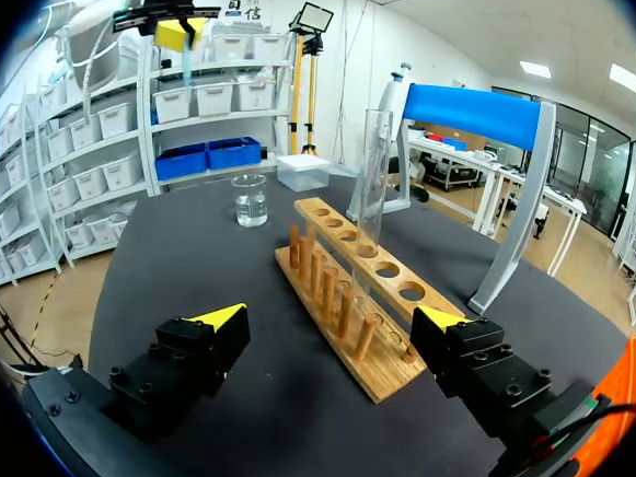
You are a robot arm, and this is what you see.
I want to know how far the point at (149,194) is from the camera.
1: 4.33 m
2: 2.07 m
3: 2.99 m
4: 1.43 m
4
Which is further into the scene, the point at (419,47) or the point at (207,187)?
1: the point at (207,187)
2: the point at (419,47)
2
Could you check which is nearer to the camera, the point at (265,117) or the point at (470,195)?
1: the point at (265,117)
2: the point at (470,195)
1
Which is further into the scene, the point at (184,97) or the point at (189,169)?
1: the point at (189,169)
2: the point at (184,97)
1
